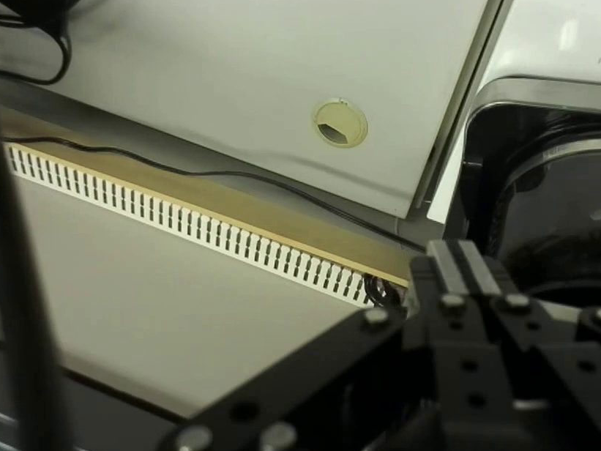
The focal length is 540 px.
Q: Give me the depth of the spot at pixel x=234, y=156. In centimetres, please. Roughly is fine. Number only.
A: 73
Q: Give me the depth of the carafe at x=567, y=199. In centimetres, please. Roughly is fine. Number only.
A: 32
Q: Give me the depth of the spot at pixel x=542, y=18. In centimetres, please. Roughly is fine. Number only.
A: 38
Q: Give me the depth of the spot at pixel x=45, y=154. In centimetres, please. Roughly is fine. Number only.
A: 67
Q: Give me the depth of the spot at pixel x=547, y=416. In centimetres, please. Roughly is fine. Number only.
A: 9
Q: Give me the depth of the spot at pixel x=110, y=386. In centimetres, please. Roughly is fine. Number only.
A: 53
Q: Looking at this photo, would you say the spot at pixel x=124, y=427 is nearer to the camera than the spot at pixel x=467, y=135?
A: nope
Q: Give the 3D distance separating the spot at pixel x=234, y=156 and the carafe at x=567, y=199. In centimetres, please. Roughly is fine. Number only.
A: 49
